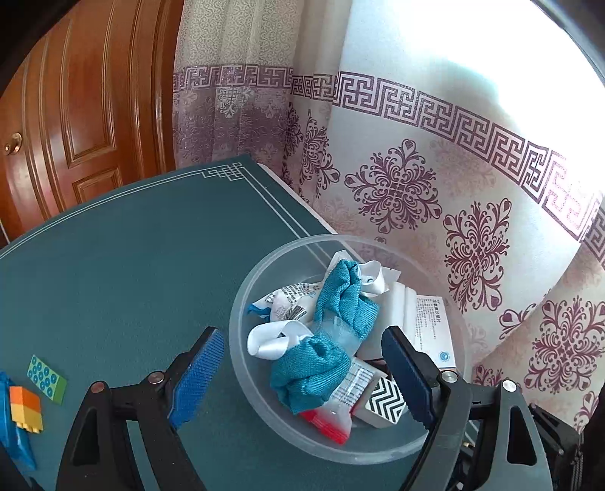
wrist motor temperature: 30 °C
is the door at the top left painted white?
no, it's brown
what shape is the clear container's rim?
The rim is round.
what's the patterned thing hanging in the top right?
a curtain
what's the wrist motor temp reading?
30 °C
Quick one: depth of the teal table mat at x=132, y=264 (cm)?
22.4 centimeters.
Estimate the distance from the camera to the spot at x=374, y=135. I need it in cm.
24.1 centimeters.
